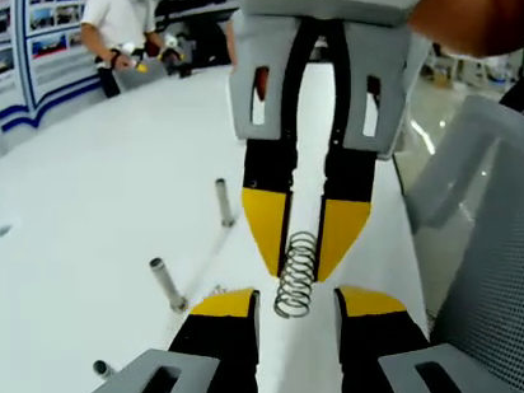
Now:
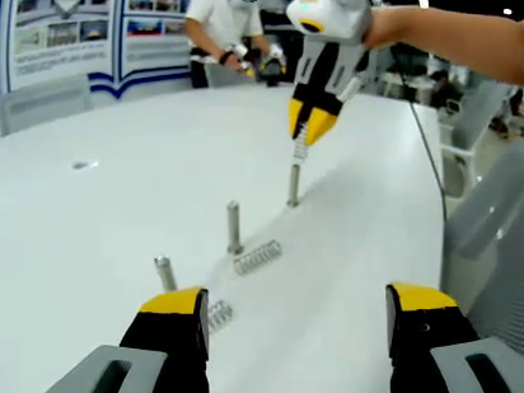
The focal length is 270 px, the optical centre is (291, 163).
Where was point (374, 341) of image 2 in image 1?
hidden
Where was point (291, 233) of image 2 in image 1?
[237, 260]
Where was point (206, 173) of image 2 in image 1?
[128, 203]
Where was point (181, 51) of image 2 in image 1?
[87, 61]
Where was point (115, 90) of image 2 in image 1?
[32, 120]
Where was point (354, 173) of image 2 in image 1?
hidden
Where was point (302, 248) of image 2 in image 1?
[253, 277]
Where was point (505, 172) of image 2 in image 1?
[466, 134]
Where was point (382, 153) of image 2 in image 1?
[314, 127]
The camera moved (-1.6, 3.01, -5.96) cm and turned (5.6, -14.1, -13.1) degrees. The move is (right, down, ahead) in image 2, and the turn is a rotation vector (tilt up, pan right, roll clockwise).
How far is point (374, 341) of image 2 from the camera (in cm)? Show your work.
Match in image 1: hidden, so can't triangulate
Depth by eye ≈ 17.7 cm
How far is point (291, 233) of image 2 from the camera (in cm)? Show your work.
Match in image 1: (237, 260)
Lens distortion: too large to triangulate
Depth by eye ≈ 30.9 cm
